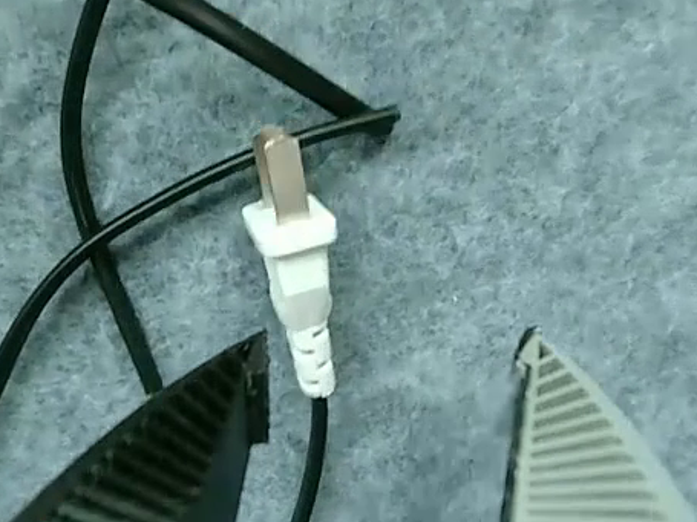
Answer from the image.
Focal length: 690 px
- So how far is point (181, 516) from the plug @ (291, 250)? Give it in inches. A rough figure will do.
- 2 inches.
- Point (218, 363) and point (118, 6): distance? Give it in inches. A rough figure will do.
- 3 inches.
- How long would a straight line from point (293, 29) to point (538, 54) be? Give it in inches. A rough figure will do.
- 2 inches.
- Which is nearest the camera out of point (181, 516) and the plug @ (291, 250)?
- Point (181, 516).
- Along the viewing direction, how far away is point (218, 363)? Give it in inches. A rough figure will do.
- 5 inches.
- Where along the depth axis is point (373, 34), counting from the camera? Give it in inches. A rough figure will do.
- 5 inches.
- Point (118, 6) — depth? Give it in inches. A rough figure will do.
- 5 inches.
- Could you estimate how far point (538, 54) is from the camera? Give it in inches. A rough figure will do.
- 6 inches.
